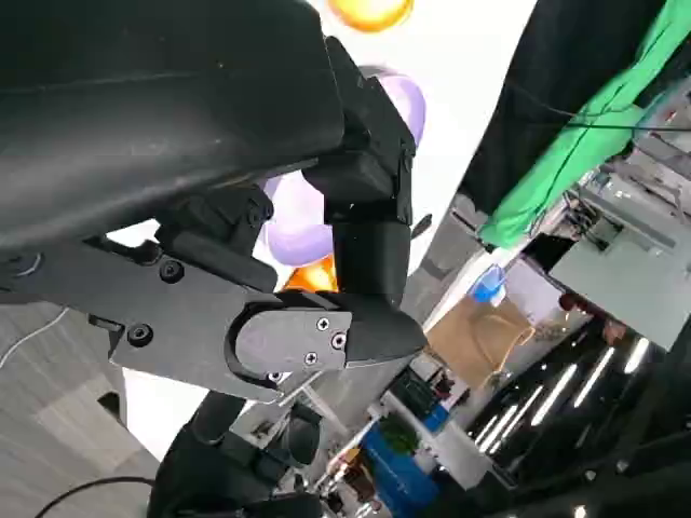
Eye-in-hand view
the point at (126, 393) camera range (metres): 0.39
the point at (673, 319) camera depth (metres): 1.22
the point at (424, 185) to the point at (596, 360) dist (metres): 4.41
